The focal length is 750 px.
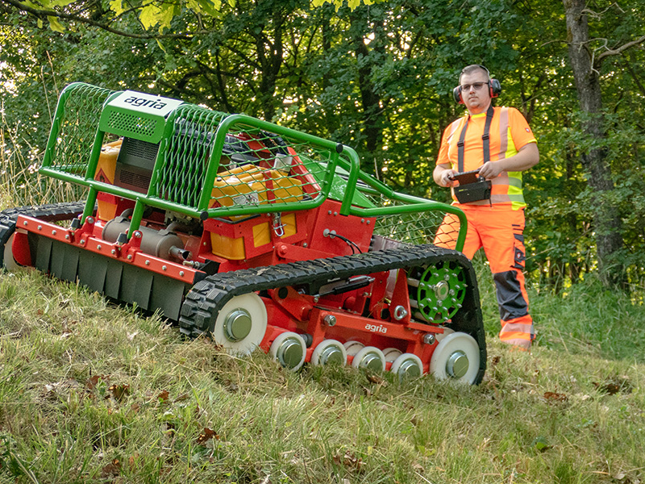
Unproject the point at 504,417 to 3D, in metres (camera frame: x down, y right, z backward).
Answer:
(0.97, 1.00, -4.15)

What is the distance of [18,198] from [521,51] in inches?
349

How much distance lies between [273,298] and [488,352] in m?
2.32

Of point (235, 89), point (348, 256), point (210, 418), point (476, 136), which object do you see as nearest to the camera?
point (210, 418)

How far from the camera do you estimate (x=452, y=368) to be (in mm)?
4772

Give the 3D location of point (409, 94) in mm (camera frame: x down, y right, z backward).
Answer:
(-2334, 1388, -11925)

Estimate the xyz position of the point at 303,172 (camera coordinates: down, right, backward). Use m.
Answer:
(-0.42, -0.12, -4.57)

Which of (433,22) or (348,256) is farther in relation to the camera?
(433,22)

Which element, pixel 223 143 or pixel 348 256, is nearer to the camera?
pixel 223 143

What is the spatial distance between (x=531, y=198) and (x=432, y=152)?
2.60 meters

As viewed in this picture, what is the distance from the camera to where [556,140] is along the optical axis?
360 inches

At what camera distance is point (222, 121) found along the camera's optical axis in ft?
12.4

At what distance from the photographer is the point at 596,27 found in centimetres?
1294

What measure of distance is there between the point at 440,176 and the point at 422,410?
9.51ft

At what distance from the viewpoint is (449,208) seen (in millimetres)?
5128

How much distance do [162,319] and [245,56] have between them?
11008 mm

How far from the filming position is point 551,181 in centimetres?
1260

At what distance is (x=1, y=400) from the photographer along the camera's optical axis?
2.70 m

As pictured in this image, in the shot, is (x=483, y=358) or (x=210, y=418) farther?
(x=483, y=358)

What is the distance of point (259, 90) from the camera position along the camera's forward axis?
47.8 ft

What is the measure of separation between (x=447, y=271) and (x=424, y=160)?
30.7 feet

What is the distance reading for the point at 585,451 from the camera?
3735 mm

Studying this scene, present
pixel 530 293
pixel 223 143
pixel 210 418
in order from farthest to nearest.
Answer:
pixel 530 293
pixel 223 143
pixel 210 418
